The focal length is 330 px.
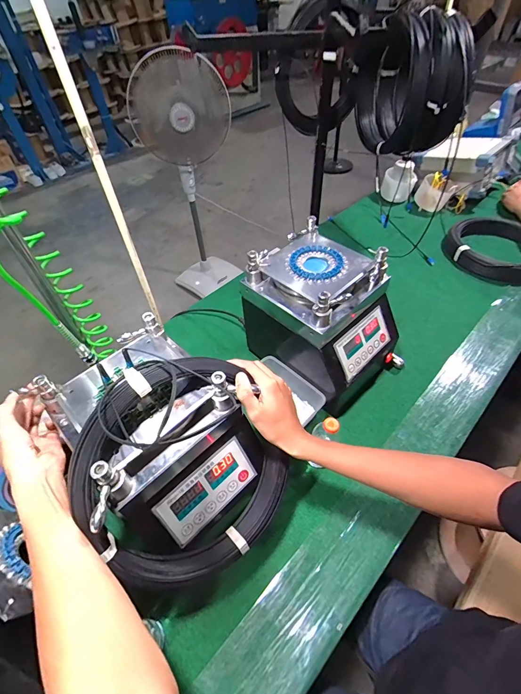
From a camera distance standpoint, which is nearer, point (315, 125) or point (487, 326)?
point (487, 326)

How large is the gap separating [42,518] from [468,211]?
5.247 ft

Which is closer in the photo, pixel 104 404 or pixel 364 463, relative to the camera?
pixel 104 404

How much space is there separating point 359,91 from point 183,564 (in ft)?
4.47

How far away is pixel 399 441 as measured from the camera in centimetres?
69.4

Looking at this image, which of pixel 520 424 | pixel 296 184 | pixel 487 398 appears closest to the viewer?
pixel 487 398

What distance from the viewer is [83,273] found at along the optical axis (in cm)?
241.6

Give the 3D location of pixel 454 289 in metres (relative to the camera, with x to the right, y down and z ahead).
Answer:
(0.577, -0.170, 0.984)

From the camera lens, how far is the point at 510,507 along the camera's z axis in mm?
350

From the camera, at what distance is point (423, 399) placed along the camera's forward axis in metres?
0.76

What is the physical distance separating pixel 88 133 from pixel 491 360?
1.03 meters

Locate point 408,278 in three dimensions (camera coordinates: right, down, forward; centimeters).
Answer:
(45.0, -21.0, 100.9)

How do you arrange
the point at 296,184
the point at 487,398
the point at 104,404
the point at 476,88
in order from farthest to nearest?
the point at 476,88
the point at 296,184
the point at 487,398
the point at 104,404

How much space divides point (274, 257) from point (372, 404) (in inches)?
15.37

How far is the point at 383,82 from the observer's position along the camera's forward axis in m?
1.06

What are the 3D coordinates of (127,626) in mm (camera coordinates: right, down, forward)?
(-119, 249, 295)

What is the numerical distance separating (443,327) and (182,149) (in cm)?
148.6

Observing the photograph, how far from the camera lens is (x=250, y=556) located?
565 mm

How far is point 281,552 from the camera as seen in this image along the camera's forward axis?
57.0 centimetres

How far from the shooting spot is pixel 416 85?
2.717ft

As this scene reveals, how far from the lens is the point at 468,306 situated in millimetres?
944

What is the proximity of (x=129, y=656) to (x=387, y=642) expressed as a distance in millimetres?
472

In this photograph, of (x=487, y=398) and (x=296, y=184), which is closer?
(x=487, y=398)
